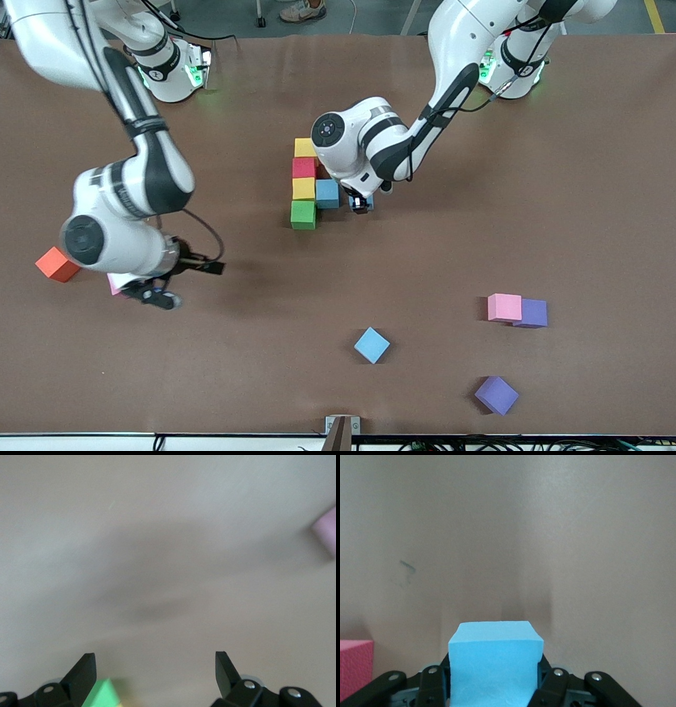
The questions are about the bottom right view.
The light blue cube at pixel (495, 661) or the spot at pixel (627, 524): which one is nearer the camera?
The light blue cube at pixel (495, 661) is closest.
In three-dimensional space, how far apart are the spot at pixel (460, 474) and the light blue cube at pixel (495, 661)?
About 19.1 centimeters, straight-line.
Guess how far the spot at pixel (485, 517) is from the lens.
Its depth is about 20.9 centimeters.
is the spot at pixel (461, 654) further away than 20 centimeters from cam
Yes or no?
no
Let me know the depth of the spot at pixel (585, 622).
The spot at pixel (585, 622) sits about 19.7 centimeters away.
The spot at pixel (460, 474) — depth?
The camera is 21.4 centimeters from the spot at pixel (460, 474).
